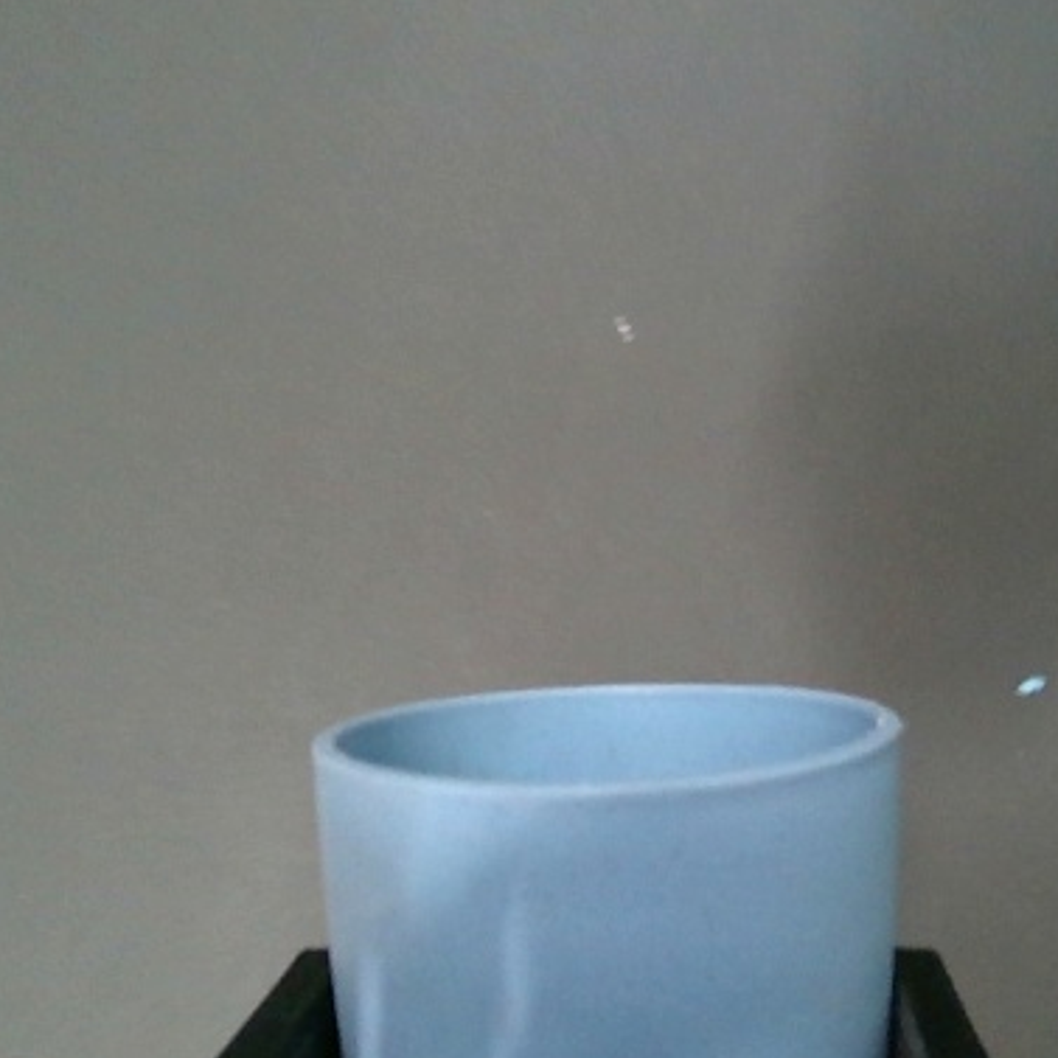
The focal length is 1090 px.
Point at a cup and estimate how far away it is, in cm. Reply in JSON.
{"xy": [610, 899], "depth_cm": 10.9}
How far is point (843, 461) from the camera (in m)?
0.298
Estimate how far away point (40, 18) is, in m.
0.282
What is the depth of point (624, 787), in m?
0.108
